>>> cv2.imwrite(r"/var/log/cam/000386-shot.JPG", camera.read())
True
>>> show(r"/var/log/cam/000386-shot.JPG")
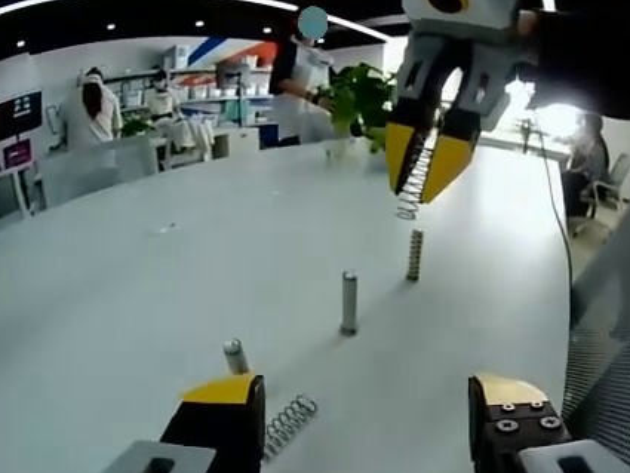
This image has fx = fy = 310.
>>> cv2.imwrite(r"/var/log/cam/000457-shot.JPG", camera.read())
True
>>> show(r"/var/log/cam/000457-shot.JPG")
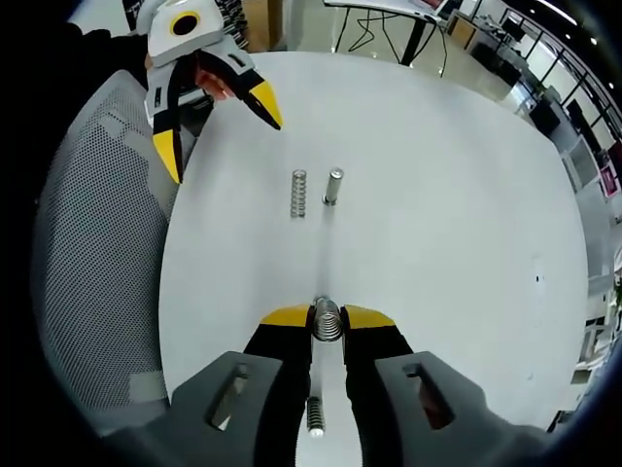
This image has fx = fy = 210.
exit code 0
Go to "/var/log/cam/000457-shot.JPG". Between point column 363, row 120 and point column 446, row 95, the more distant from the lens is point column 446, row 95.
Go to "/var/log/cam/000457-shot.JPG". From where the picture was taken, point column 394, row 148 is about 27.1 cm away.
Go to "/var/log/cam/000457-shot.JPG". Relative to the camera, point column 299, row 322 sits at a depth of 9.1 cm.
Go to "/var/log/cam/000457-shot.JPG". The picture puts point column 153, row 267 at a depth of 20.4 cm.
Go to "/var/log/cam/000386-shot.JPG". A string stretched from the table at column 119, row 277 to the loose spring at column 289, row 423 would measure 29.9 cm.
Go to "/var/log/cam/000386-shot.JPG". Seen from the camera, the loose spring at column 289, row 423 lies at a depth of 17.9 cm.
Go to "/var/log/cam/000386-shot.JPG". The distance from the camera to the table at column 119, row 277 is 34.8 cm.
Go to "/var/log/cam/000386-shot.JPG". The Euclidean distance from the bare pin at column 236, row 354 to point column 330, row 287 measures 17.3 cm.
